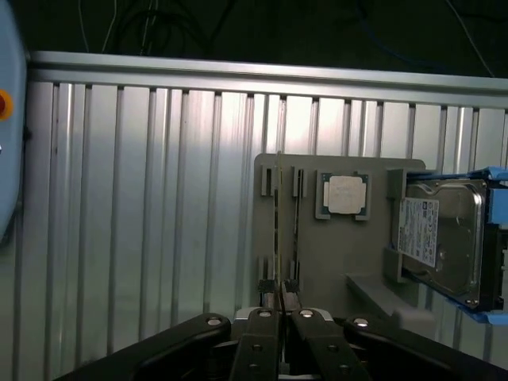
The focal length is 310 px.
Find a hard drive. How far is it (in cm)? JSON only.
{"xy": [452, 242], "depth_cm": 25.8}
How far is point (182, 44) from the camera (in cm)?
119.2
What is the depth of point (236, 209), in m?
0.38
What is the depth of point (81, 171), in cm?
38.2
